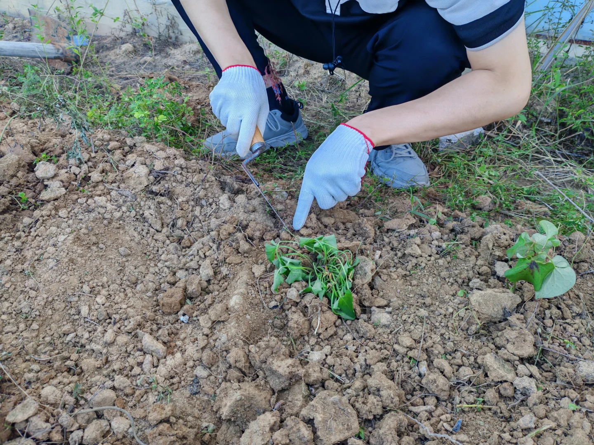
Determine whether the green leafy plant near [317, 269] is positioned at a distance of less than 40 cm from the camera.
no
